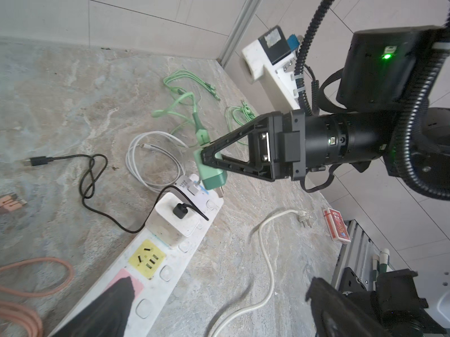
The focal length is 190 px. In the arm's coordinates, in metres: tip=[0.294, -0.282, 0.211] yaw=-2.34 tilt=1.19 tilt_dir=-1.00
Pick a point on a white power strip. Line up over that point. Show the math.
White power strip: pixel (148, 257)
Going straight down, the gripper lands at: (144, 316)
Gap right in the picture ≈ -0.008 m, ignoring height (the point only appears right of the landing spot because of the viewpoint)
Gap up in the picture ≈ 0.059 m
Picture right, in the arm's axes = (cos(yaw), sin(yaw)) = (cos(-2.34), sin(-2.34)) = (-0.696, -0.718)
Picture up, in the arm's axes = (-sin(yaw), cos(yaw)) = (0.718, -0.696)
Move = gap right × picture right + gap up × picture up = -0.008 × (-0.696, -0.718) + 0.059 × (0.718, -0.696) = (0.048, -0.035) m
New position = tip + move = (0.294, -0.282) + (0.048, -0.035) = (0.342, -0.317) m
Length of the move = √(0.048² + (-0.035)²) = 0.059 m
Lined up before moving (within 0.02 m)? 0.059 ≥ 0.02, so no
